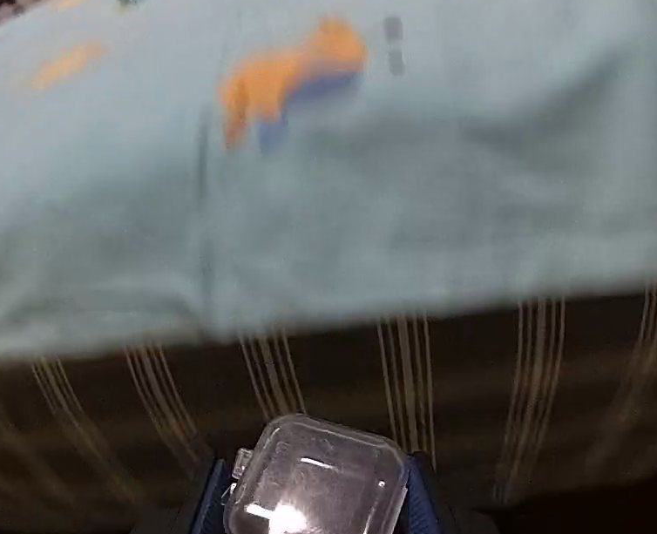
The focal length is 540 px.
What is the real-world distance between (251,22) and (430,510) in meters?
0.195

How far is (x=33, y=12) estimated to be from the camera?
1.764 feet

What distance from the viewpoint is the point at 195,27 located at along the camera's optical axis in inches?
9.20

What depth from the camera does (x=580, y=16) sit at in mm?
155

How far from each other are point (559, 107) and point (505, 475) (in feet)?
0.487

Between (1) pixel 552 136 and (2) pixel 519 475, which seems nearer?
(1) pixel 552 136

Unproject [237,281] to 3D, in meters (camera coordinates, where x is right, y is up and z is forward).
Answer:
(-0.026, -0.004, 0.150)

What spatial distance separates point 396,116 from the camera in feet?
0.477

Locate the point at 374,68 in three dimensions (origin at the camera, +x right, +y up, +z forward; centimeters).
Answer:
(1.4, 6.1, 15.5)

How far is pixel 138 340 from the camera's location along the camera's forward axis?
0.513ft

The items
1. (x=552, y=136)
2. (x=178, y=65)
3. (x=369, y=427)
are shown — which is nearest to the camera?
(x=552, y=136)

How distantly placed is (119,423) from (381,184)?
0.401 ft

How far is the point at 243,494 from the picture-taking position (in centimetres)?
11.4

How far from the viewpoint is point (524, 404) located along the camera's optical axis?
165 mm

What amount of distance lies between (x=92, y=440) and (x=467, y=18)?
20.3 cm

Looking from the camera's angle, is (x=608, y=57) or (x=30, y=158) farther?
(x=30, y=158)

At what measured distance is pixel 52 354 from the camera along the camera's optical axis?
162mm

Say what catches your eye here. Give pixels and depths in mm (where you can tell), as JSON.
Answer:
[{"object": "clear plastic case", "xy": [315, 508]}, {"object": "light blue sheet", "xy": [529, 142], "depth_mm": 138}, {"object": "bed", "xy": [485, 220], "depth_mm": 140}]
